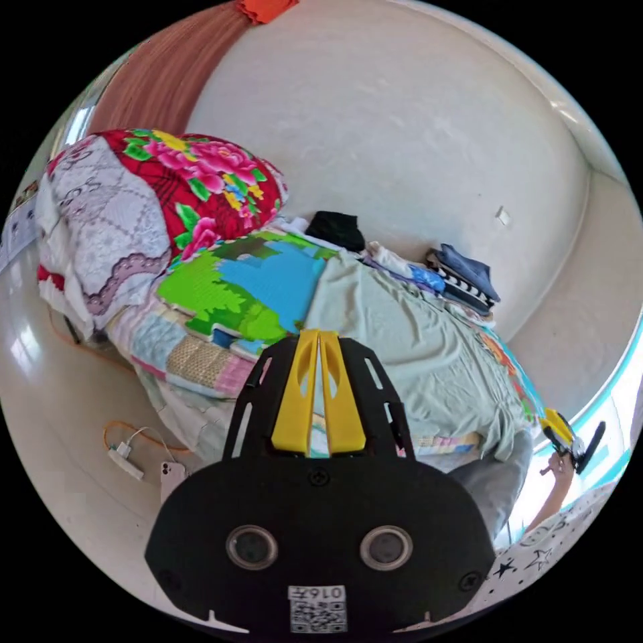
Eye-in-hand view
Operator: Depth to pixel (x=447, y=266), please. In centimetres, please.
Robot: I'd say 97.9 cm.
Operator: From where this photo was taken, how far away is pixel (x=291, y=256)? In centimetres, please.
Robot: Looks like 66.6 cm.
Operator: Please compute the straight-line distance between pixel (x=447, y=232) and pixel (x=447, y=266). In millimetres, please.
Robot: approx 437 mm
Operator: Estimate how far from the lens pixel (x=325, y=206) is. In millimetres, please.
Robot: I'd estimate 1157 mm.
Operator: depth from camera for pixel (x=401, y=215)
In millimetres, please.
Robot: I'd say 1143 mm.
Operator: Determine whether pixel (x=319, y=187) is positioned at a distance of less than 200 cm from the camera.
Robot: Yes.
